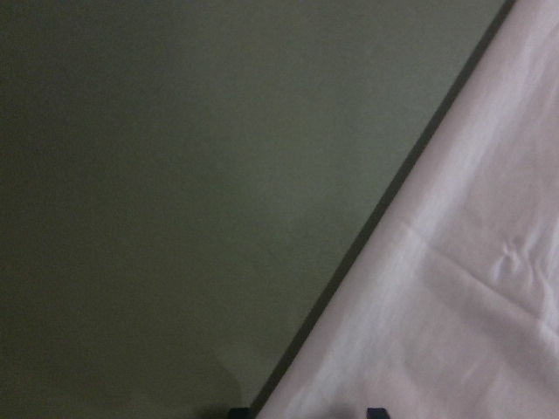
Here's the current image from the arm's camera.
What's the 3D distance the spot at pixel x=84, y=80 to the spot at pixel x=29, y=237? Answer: 6.1 centimeters
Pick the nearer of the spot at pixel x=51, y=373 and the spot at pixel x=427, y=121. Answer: the spot at pixel x=51, y=373
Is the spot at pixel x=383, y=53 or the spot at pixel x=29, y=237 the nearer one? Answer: the spot at pixel x=29, y=237
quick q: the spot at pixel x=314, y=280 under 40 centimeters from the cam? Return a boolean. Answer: true
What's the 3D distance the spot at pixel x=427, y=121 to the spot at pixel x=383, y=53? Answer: 3.5 centimeters
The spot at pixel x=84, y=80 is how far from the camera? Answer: 15.2 centimeters
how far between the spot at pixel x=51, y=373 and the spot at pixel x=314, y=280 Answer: 10.4 centimeters
